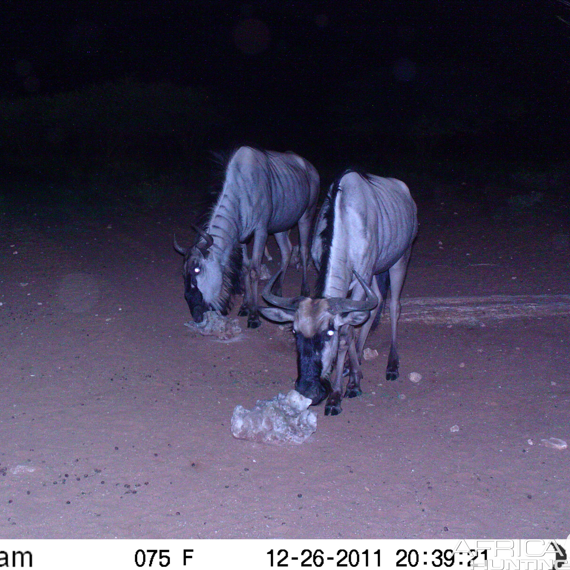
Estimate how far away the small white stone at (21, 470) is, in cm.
415.2
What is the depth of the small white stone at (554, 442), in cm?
443.0
